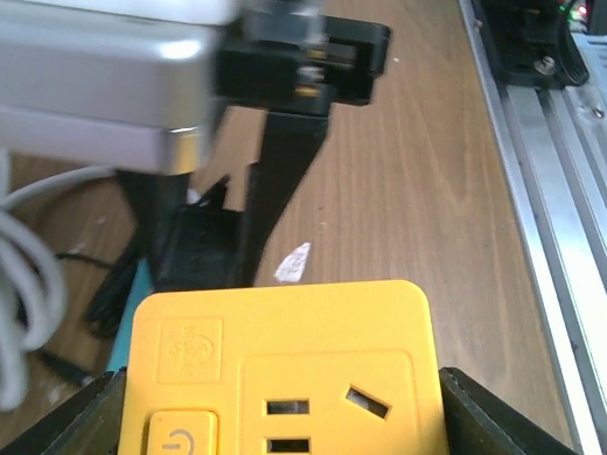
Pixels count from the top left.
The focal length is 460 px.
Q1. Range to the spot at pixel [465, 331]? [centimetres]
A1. 23.9 centimetres.

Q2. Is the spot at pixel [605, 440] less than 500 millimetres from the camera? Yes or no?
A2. Yes.

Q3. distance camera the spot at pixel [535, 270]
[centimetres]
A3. 26.5 centimetres.

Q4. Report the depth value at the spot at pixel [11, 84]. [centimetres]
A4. 7.3 centimetres.

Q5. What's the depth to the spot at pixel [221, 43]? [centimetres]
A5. 7.5 centimetres.

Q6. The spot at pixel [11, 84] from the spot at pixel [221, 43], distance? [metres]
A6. 0.035 metres.

